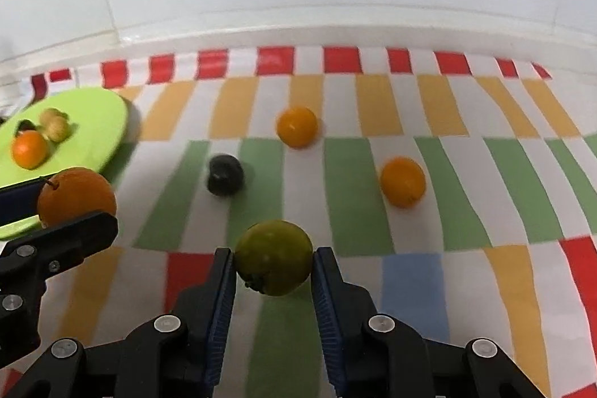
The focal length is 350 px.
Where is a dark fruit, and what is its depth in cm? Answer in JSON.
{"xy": [225, 171], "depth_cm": 23.9}
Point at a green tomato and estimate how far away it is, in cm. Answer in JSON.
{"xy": [272, 256], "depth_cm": 11.1}
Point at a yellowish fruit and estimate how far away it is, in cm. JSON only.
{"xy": [401, 179], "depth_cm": 21.6}
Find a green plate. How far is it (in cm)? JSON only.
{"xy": [96, 113], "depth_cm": 33.4}
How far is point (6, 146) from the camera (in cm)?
31.8
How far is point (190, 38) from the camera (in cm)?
38.5
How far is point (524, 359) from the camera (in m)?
0.135
